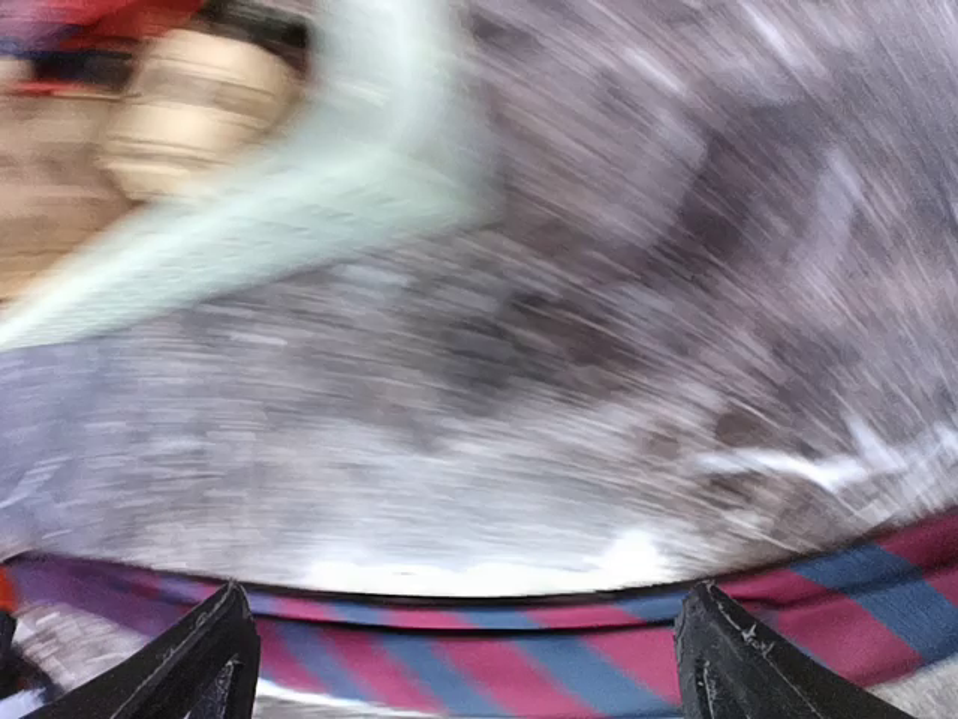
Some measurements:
In gripper-forward terms, how far away is the striped fabric at (870, 607) from the tips in centimeters? approx. 0.7 cm
in gripper frame, up/down to the striped fabric at (870, 607) in centimeters? 3.1 cm down
If the gripper were to line up with the striped fabric at (870, 607), would it shift left or right? right
